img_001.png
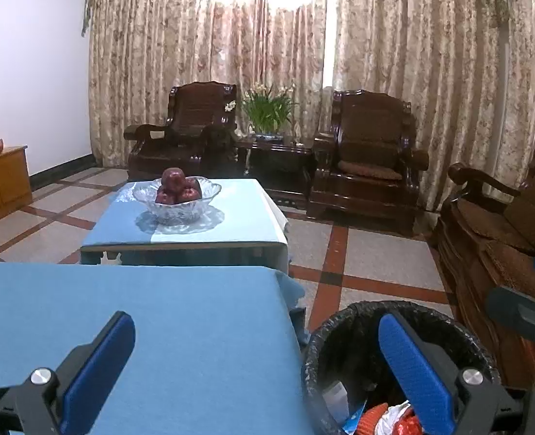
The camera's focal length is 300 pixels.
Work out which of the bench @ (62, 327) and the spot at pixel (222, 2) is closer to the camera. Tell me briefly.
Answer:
The bench @ (62, 327) is closer.
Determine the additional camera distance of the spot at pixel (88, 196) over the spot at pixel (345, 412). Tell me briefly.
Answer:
The gap is 6.6 feet.
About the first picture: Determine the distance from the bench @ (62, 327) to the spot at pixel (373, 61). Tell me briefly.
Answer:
Roughly 9.4 feet.
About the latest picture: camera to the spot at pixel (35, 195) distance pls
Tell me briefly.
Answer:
That's 8.3 feet.
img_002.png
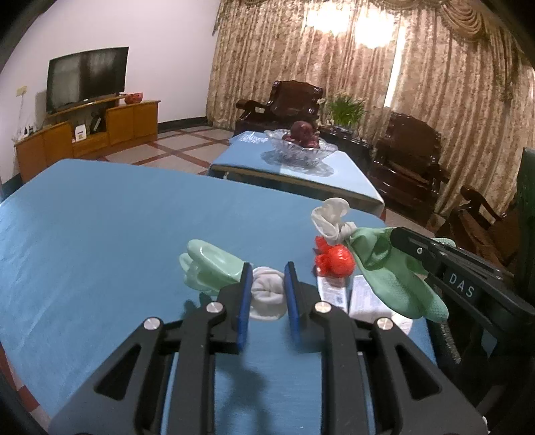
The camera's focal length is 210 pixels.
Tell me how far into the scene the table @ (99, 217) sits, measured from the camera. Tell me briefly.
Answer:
The table @ (99, 217) sits about 1.0 feet away.
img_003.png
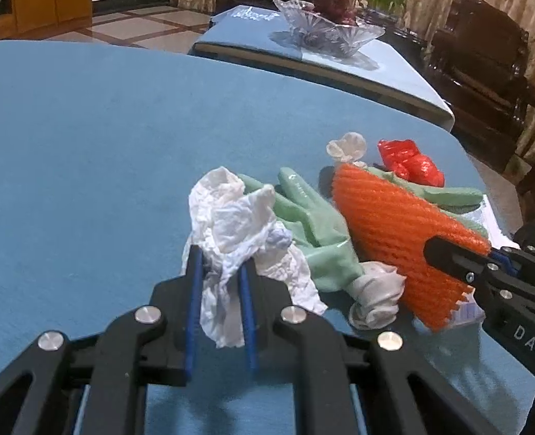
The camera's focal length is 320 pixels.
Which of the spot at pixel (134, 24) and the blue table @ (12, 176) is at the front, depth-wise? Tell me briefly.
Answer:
the blue table @ (12, 176)
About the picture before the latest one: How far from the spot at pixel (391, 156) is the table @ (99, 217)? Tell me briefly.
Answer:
8.4 feet
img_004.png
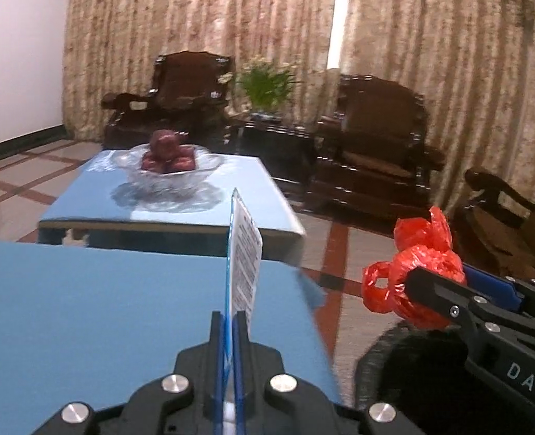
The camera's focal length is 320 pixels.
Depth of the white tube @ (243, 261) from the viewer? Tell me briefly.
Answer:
Roughly 0.5 feet from the viewpoint.
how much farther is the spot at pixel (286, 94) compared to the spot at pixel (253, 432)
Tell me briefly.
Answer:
6.9 feet, approximately.
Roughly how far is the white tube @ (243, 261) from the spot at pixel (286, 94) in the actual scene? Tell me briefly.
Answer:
roughly 7.3 feet
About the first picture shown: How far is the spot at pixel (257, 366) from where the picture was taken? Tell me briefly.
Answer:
Maybe 1.4 feet.
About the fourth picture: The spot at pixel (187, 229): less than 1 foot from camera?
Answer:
No.
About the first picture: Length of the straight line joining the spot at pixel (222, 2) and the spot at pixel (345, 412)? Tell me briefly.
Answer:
About 10.9 feet.
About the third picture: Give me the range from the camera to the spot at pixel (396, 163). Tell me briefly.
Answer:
Somewhere near 1.0 feet.
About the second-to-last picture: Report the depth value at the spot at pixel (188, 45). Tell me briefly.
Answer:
Around 6.5 feet.
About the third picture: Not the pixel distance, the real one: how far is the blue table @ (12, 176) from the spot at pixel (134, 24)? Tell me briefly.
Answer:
Approximately 9.2 feet.
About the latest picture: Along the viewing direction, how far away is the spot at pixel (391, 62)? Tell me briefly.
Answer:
7.6 feet or so.
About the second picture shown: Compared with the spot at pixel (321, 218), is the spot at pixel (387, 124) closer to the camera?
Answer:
No.
